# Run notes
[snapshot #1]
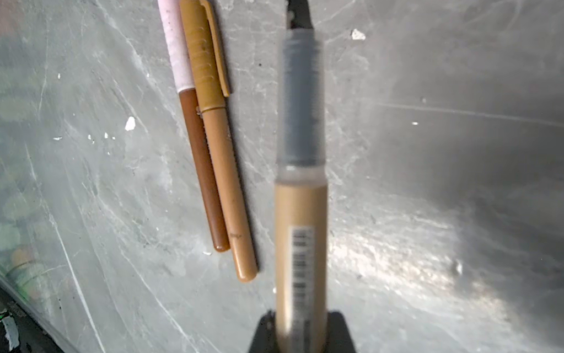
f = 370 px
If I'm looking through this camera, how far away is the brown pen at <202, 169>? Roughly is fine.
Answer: 196mm
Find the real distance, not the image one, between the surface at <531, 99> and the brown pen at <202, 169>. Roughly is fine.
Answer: 147mm
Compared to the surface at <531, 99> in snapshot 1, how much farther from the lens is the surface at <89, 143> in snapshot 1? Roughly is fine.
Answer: 192mm
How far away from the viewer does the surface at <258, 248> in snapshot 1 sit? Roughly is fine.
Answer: 192mm
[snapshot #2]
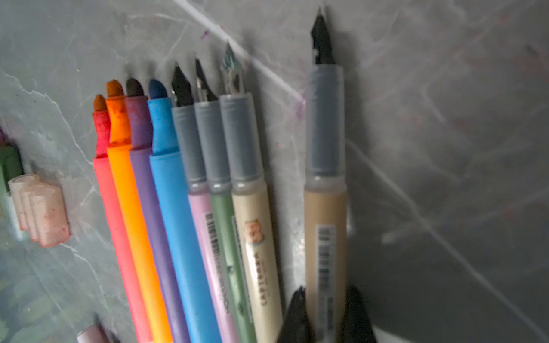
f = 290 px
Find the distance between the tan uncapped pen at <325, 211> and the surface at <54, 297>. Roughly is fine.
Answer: 324mm
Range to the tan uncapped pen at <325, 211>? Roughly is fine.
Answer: 75mm
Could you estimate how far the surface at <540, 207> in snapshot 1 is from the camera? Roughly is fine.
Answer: 110mm
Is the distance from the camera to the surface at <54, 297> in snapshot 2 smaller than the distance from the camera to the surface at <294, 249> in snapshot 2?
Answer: No
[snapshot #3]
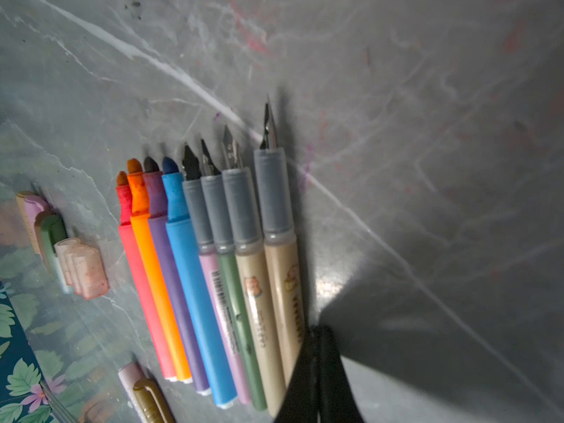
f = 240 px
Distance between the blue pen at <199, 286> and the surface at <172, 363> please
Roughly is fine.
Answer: 65mm
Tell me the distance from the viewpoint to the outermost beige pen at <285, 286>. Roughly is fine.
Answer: 88mm
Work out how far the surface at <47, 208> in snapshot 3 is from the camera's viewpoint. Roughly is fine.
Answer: 256mm
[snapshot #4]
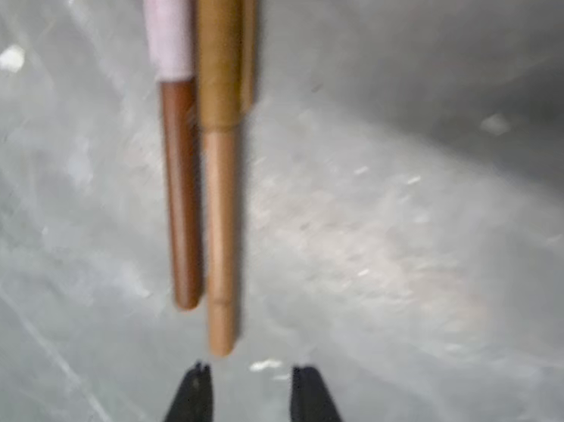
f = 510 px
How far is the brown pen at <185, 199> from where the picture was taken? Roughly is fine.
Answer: 178mm
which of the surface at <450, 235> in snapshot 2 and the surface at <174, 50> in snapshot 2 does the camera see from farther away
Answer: The surface at <174, 50> in snapshot 2
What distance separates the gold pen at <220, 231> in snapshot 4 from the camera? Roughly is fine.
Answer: 179mm
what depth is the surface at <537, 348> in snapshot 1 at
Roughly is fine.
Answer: 118mm
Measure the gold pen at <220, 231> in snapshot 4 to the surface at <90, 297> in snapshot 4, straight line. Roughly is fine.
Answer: 75mm
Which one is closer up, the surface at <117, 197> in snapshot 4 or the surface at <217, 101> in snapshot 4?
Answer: The surface at <217, 101> in snapshot 4
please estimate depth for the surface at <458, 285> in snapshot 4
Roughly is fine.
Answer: 170mm
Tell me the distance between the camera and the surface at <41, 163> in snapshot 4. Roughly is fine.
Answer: 202mm
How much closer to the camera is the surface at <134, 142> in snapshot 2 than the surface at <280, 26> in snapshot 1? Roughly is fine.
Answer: 32mm
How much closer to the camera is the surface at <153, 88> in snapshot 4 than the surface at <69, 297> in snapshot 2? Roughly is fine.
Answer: 106mm
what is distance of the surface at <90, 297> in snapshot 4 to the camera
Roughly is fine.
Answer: 217mm
